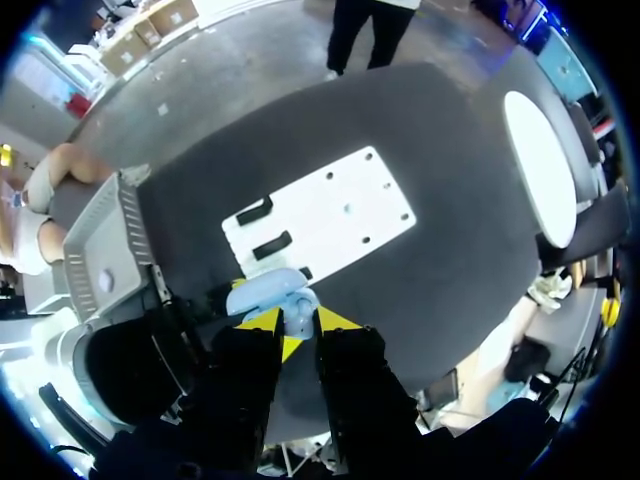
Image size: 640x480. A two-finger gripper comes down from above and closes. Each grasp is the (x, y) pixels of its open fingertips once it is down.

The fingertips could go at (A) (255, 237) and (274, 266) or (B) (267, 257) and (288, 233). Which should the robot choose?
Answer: A

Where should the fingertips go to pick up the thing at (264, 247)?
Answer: [[268, 235], [281, 258]]

